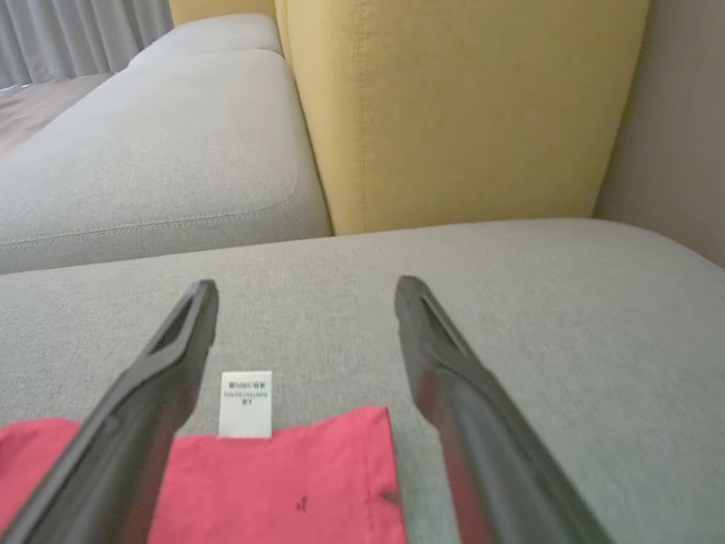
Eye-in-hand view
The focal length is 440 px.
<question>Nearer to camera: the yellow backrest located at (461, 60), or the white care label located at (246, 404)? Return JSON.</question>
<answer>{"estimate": "white care label"}</answer>
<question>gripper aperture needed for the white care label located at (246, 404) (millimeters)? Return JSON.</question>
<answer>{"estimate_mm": 26}</answer>
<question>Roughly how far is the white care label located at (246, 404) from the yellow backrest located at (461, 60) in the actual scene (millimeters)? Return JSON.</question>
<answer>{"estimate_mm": 362}</answer>
